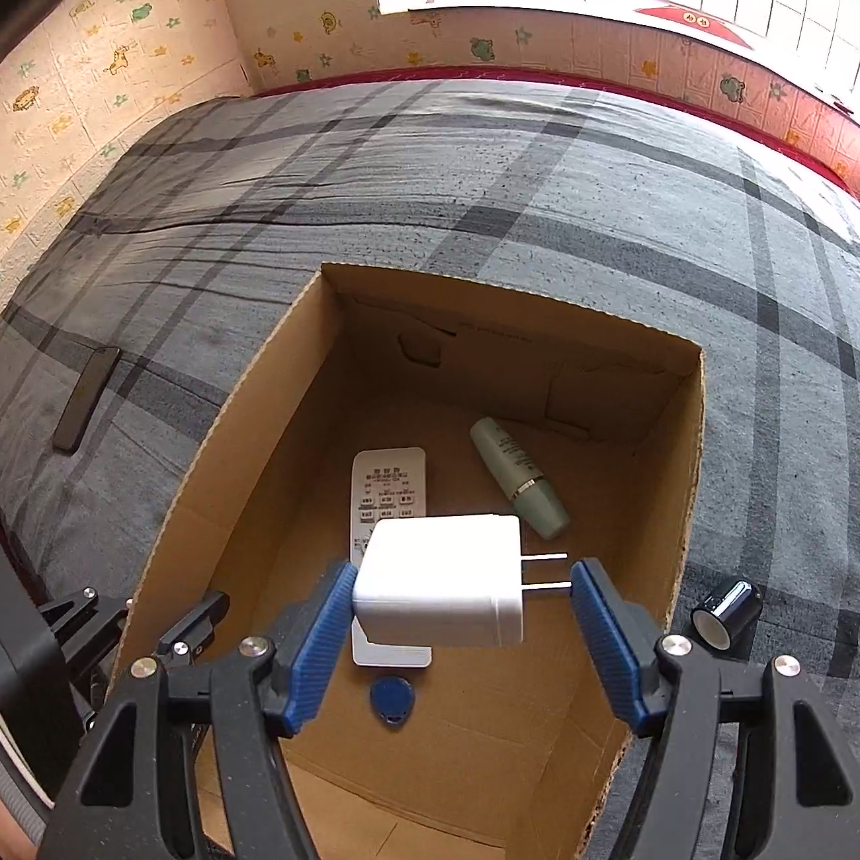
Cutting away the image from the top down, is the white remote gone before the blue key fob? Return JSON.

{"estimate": "yes"}

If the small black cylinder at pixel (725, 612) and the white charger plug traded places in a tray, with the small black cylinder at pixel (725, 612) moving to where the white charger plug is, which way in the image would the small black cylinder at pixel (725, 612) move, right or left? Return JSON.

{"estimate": "left"}

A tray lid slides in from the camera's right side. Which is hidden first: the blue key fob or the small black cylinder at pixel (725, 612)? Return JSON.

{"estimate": "the small black cylinder"}

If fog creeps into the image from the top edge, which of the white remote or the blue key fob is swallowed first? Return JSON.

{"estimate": "the white remote"}

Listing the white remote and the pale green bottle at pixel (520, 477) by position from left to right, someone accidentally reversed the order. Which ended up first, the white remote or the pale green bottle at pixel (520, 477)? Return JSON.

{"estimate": "the pale green bottle"}

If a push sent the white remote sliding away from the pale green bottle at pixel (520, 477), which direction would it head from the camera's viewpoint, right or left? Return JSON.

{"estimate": "left"}

